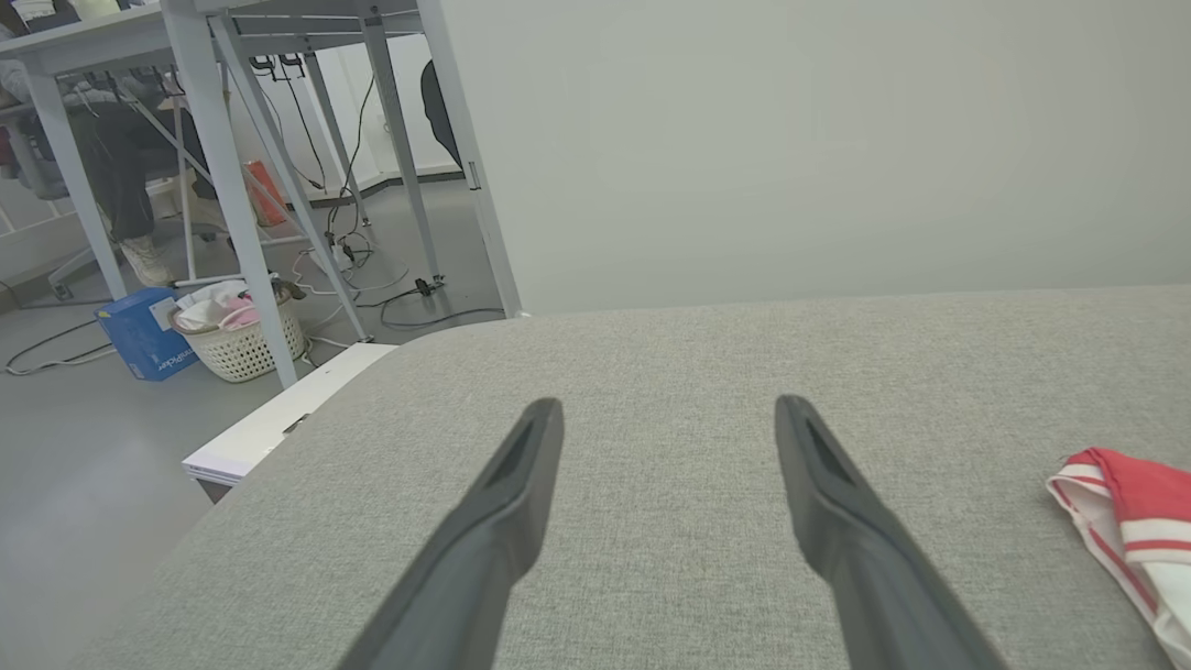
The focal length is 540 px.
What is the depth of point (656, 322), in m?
0.452
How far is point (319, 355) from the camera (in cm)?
138.6
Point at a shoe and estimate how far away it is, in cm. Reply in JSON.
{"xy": [141, 251], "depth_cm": 215.0}
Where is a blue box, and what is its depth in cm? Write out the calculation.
Pixel: (150, 344)
Edges: (130, 295), (170, 375)
Size in the image = √((170 − 130)² + (375 − 295)²) = 89 px
Real size ≈ 23.1 cm
Distance = focal length × real size ÷ size in the image = 540 × 23.1 ÷ 89 = 140.2 cm
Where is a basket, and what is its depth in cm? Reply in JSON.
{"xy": [233, 350], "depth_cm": 127.6}
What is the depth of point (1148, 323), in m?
0.358
